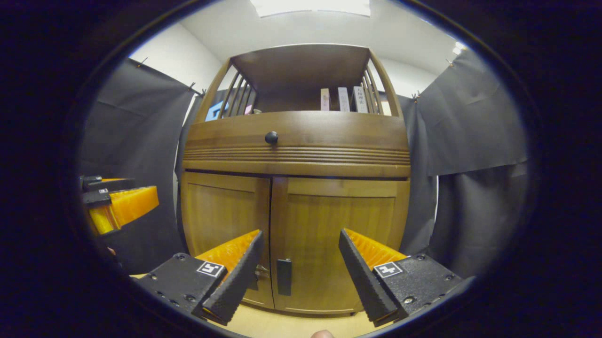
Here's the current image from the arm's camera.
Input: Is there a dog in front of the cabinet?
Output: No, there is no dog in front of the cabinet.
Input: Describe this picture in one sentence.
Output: A fisheye view shows a brown wooden cabinet with a drawer, two lower doors and an open upper shelf, with black and orange gripper jaws in the foreground and dark fabric hung on both sides.
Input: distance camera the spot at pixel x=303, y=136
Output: 274 millimeters
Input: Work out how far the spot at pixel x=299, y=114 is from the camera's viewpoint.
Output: 280 millimeters
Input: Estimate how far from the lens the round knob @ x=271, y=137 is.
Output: 268 millimeters
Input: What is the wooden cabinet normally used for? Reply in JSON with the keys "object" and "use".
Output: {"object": "wooden cabinet", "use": "storing and displaying household items"}
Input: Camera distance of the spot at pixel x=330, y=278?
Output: 251 millimeters
